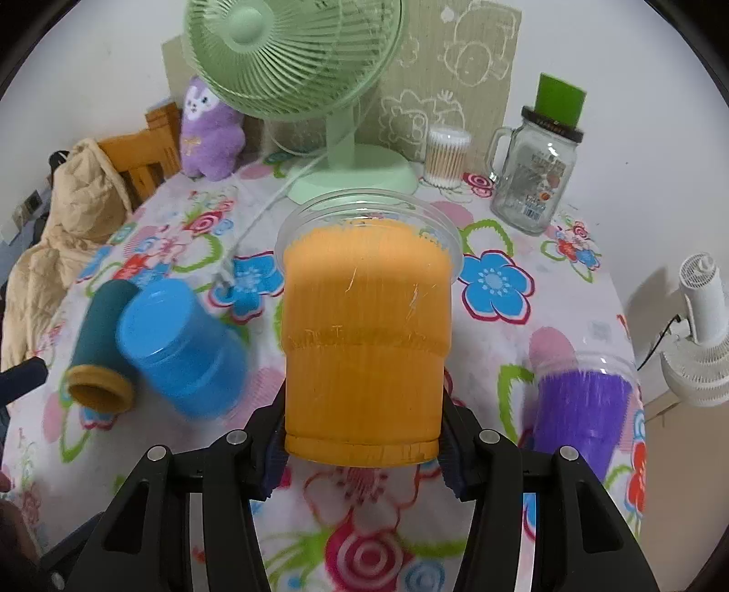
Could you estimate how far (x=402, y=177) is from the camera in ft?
1.03

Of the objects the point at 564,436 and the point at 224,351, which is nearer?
the point at 564,436

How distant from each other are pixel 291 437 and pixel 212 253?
0.821 ft

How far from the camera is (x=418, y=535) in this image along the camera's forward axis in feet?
0.40

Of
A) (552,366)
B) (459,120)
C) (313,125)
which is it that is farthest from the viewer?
(313,125)

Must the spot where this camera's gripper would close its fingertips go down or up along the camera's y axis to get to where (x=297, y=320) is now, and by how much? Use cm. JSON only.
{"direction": "up", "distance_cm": 3.4}

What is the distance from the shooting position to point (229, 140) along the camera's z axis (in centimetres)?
33.0

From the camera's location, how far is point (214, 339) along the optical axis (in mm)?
141

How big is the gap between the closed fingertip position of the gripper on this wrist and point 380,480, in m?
0.07

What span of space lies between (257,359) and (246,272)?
0.09 m

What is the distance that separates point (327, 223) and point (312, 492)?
146mm

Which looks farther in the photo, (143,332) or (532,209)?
(532,209)

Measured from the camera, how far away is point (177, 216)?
31.3 cm

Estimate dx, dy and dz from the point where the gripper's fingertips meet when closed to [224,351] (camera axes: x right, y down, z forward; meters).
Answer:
(-0.081, -0.013, 0.020)

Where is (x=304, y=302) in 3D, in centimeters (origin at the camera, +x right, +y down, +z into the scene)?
(-1.7, -0.3, 8.1)

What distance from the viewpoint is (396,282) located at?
0.08m

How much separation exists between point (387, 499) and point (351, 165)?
34.4 centimetres

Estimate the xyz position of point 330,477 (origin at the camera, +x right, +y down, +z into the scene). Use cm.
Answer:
(-1.9, 9.8, 14.5)

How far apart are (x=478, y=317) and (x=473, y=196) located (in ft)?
0.65

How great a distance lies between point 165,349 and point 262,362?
8.6 cm

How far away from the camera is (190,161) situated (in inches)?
13.50

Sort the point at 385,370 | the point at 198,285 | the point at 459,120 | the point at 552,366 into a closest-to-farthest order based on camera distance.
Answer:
the point at 385,370
the point at 552,366
the point at 198,285
the point at 459,120

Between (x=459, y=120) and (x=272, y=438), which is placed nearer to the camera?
(x=272, y=438)

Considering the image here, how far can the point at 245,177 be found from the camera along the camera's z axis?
1.198 ft

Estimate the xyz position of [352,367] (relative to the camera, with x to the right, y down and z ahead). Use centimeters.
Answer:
(-0.2, 1.5, 7.3)

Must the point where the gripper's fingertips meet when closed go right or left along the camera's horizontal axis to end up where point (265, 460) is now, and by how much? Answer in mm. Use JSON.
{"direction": "left", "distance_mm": 29}

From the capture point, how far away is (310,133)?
0.39 meters
